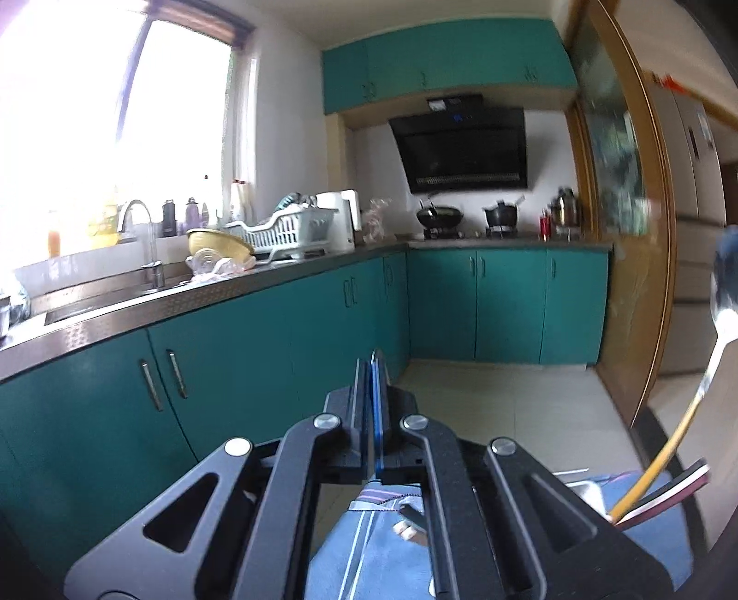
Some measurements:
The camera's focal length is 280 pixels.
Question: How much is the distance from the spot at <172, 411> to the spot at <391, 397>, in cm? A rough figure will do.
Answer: I'd say 54 cm.

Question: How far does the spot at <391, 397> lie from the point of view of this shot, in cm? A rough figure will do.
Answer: About 10 cm.

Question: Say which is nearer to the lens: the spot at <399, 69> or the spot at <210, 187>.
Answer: The spot at <210, 187> is in front.

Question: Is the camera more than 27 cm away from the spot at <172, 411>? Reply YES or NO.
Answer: YES

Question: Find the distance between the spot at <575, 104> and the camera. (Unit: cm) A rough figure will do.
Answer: Around 128 cm.

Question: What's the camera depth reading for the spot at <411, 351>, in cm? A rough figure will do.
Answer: Somewhere near 186 cm.

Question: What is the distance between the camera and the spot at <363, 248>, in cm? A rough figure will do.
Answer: 124 cm, roughly.

